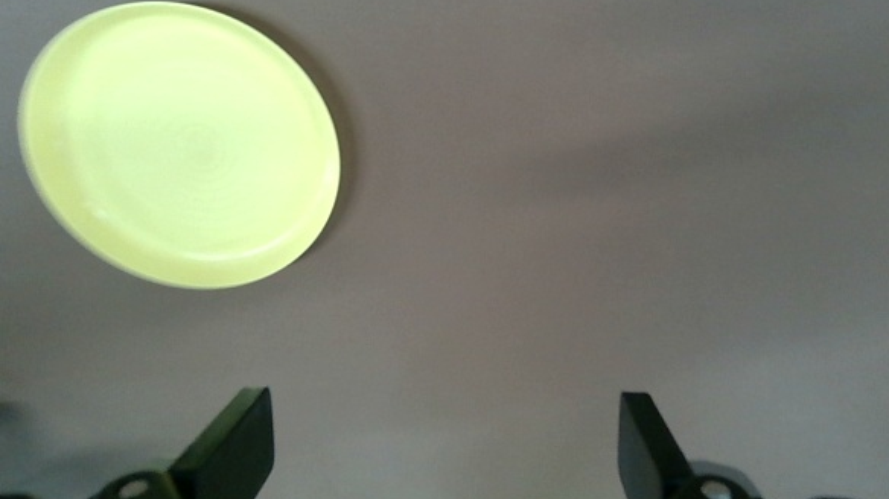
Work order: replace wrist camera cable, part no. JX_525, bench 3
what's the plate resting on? A plain grey surface
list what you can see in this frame A yellow-green plate, a plain grey surface and two dark gripper fingers at the bottom edge.
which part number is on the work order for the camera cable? JX_525
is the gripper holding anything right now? No, nothing between the jaws
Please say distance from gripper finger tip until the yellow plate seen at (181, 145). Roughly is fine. 29cm
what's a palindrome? It's a word or phrase that reads the same forwards and backwards, like "level".
